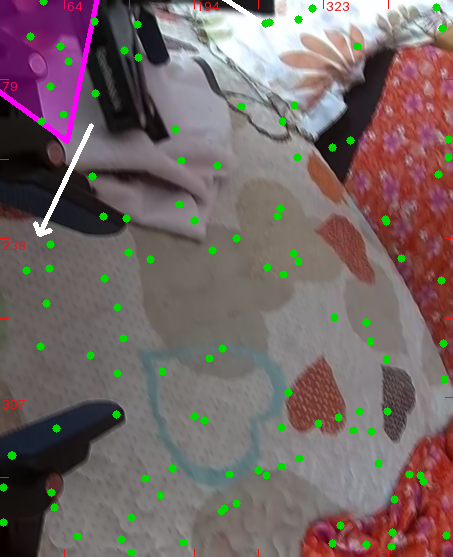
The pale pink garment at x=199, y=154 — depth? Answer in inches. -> 9.0 inches
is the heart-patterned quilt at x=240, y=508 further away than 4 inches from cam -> yes
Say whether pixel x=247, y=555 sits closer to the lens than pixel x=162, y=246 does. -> yes
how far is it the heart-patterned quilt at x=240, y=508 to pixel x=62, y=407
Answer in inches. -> 4.3 inches
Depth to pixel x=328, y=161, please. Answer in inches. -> 19.0 inches
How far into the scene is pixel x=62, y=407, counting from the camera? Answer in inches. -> 4.9 inches
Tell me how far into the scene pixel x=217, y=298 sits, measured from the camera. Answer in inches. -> 8.2 inches
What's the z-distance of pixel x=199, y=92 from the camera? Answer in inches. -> 11.0 inches
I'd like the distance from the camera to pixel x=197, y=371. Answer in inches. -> 6.9 inches
